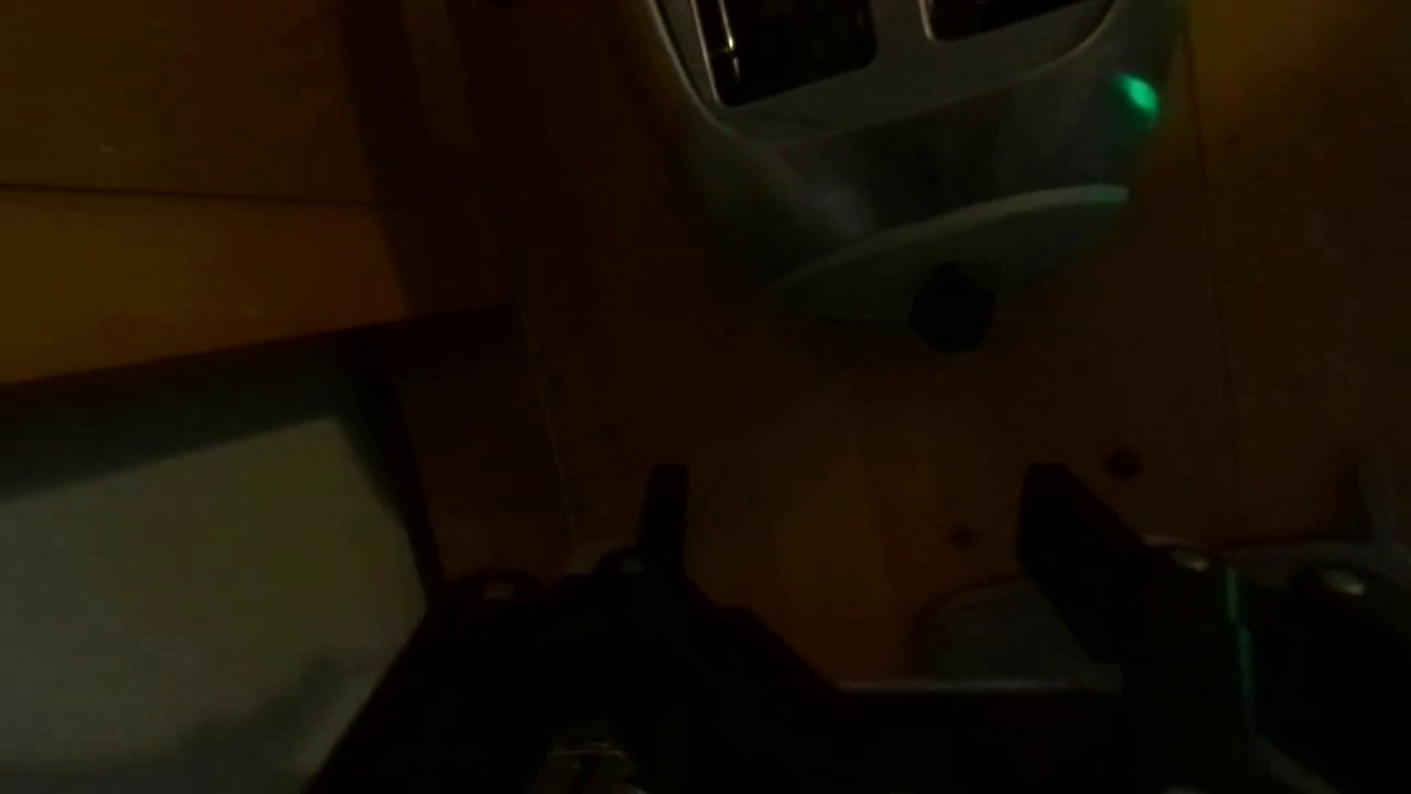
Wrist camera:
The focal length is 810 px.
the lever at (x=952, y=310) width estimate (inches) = 0.8
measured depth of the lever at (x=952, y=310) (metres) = 0.215
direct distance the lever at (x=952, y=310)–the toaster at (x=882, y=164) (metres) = 0.048
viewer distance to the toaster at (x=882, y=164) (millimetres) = 187
